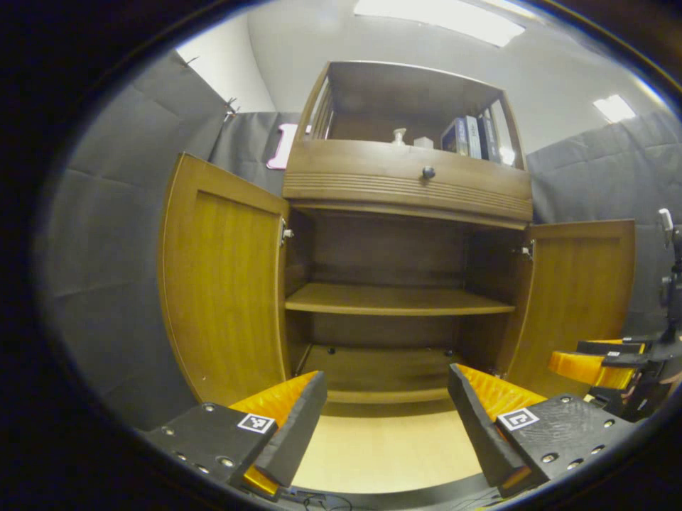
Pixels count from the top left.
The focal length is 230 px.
1. At what distance from the camera does the wooden shoe cabinet @ (x=406, y=184) appear?
From the lens, the wooden shoe cabinet @ (x=406, y=184) is about 0.448 meters away.
2. More than 0.3 meters between the camera and the spot at (x=277, y=308)? Answer yes or no.
Yes
3. Let me know the depth of the spot at (x=397, y=366).
Relative to the camera, the spot at (x=397, y=366) sits at a depth of 0.675 meters.
4. Need depth of the spot at (x=278, y=190) from the camera.
Seen from the camera, the spot at (x=278, y=190) lies at a depth of 1.076 meters.
5. What distance is the spot at (x=320, y=345) from the camera at?
From the look of it, the spot at (x=320, y=345) is 0.855 meters from the camera.
6. Which is the more faraway one, the spot at (x=256, y=154) or the spot at (x=420, y=270)?
In this photo, of the spot at (x=256, y=154) and the spot at (x=420, y=270), the more distant one is the spot at (x=256, y=154).
7. Kindly provide the distance between the spot at (x=315, y=262) and the wooden shoe cabinet @ (x=406, y=184).
distance from the spot at (x=315, y=262) to the wooden shoe cabinet @ (x=406, y=184) is roughly 0.490 meters
8. How far is the spot at (x=315, y=262) from where the picture was taken?
The spot at (x=315, y=262) lies at roughly 0.832 meters from the camera.
